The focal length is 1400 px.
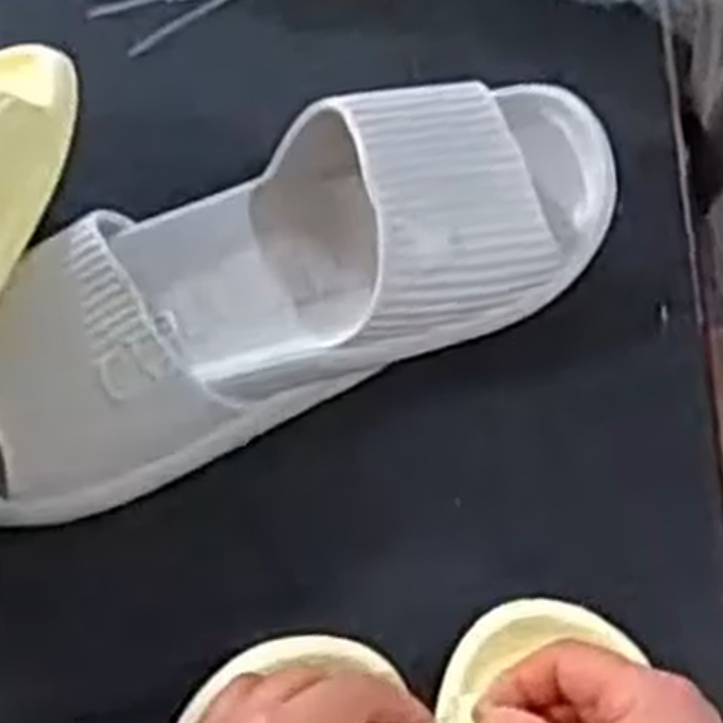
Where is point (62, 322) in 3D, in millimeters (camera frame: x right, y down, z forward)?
(-130, -17, 612)

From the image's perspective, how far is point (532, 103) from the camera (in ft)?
2.152

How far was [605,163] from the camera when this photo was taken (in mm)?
647

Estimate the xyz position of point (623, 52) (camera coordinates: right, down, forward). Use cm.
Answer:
(14.6, -17.2, 78.2)

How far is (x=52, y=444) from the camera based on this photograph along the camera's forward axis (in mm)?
607

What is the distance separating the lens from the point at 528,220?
0.621 metres

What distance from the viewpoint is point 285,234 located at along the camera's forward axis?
0.643 m

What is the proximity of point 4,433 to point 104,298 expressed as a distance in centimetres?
7.3

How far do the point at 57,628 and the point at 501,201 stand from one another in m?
0.268

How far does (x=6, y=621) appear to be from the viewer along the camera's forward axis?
59.1 cm

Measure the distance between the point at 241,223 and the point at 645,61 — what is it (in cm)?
27.5

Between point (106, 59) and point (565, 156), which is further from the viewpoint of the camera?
point (106, 59)

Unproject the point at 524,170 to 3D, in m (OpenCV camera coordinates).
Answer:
(0.073, -0.085, 0.627)

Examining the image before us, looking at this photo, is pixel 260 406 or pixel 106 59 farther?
pixel 106 59

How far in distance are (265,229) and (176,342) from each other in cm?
6.9

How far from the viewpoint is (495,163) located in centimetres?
62.6

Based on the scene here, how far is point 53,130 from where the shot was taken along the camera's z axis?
0.629m

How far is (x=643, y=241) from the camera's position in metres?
0.800

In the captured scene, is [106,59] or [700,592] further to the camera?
[106,59]

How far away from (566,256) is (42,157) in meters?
0.238

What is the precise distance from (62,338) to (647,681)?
29.2 centimetres
